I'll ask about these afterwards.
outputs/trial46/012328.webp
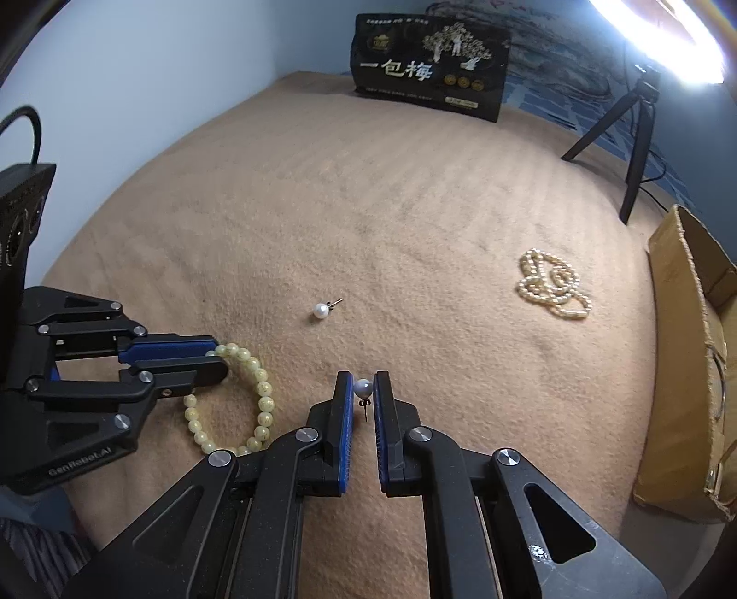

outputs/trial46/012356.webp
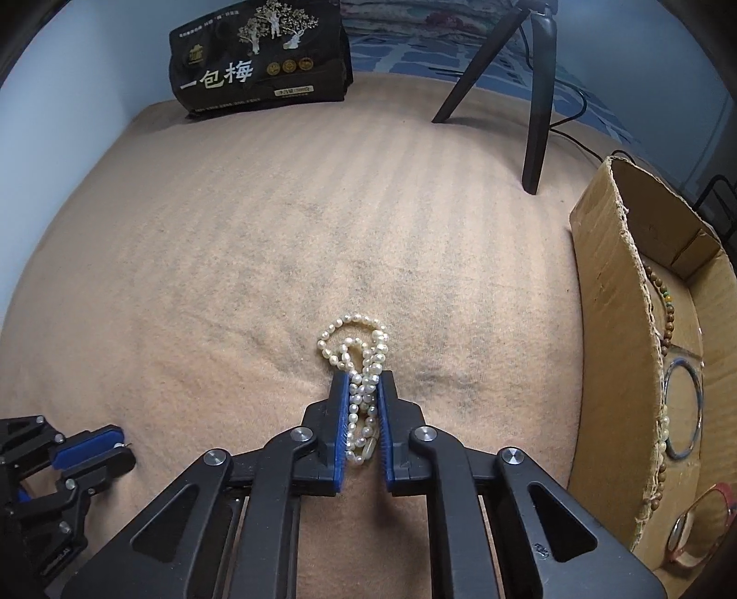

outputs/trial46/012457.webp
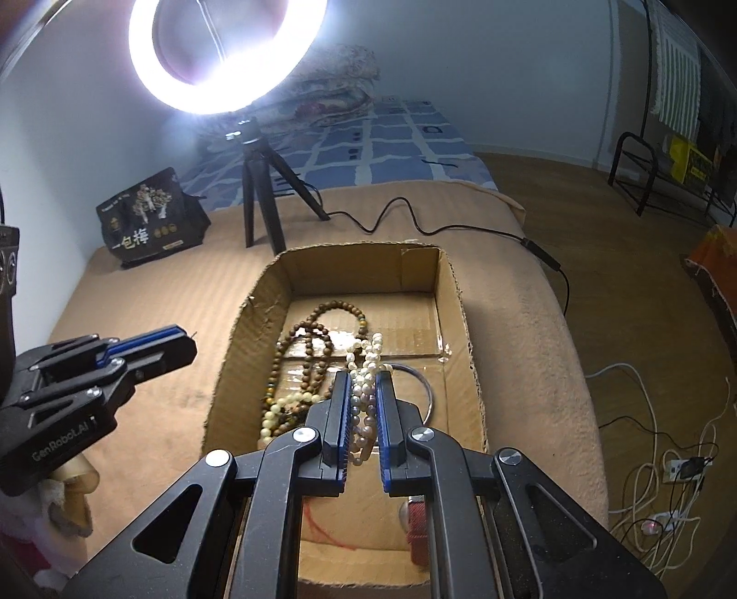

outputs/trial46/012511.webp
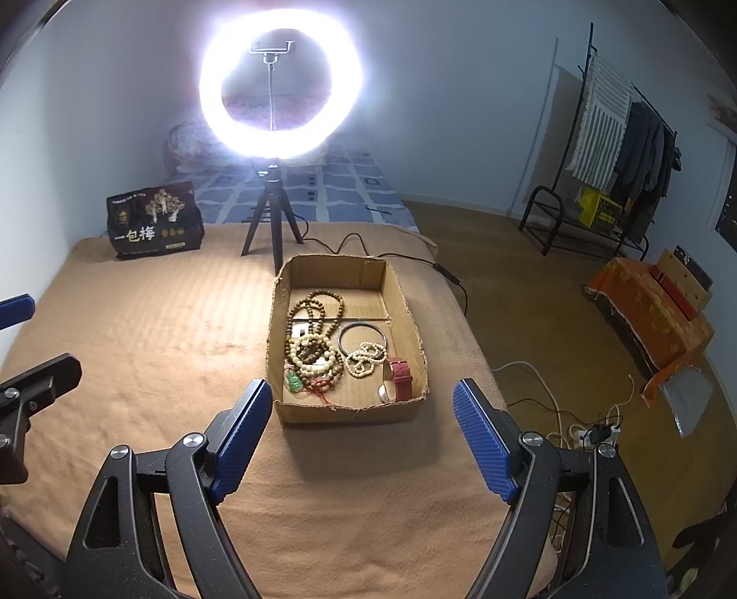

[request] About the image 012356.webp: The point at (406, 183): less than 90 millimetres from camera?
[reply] no
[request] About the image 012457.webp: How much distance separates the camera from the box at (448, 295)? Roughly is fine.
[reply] 230 millimetres
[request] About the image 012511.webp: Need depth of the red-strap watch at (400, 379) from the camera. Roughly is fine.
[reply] 292 millimetres
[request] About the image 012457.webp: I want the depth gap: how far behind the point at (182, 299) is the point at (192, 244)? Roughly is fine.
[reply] 85 millimetres
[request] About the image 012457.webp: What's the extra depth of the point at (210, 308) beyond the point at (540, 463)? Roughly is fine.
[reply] 159 millimetres
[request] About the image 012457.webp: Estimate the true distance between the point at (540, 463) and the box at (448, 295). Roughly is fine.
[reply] 165 millimetres
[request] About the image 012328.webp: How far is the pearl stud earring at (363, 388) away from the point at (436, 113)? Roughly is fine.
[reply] 378 millimetres
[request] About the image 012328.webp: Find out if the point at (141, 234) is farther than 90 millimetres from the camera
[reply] yes
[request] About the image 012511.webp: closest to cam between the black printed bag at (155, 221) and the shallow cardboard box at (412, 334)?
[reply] the shallow cardboard box
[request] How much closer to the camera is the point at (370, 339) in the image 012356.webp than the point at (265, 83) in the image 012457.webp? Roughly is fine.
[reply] 72 millimetres
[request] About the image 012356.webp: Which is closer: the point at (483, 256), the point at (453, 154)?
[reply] the point at (483, 256)
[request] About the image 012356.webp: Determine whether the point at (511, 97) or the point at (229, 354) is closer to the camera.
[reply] the point at (229, 354)
